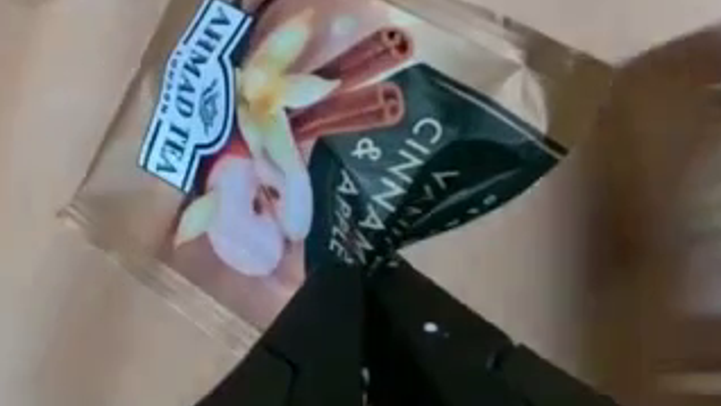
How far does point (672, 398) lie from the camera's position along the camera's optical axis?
18.6 cm

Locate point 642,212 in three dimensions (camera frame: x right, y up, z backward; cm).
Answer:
(7.3, -0.2, -20.2)

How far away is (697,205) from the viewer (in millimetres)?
187

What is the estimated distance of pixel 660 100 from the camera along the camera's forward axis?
0.657 ft

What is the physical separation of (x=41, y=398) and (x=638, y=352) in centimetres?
15.1

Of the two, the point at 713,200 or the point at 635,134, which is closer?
the point at 713,200

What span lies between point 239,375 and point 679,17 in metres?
0.213

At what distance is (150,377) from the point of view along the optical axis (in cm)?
18.6

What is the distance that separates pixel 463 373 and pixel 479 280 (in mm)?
139

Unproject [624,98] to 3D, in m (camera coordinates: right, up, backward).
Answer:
(0.074, 0.030, -0.214)

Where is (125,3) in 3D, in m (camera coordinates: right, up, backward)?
(-0.066, 0.056, -0.198)

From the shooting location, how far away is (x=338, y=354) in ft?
0.242

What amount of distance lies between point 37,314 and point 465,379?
5.69 inches

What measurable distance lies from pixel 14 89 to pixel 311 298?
0.453 ft

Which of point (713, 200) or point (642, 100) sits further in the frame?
point (642, 100)

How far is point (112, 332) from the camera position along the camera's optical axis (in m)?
0.185

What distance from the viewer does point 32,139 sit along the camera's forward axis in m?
0.187

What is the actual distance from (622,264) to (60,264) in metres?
0.149

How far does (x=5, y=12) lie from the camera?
19.0cm

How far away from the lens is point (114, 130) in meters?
0.192
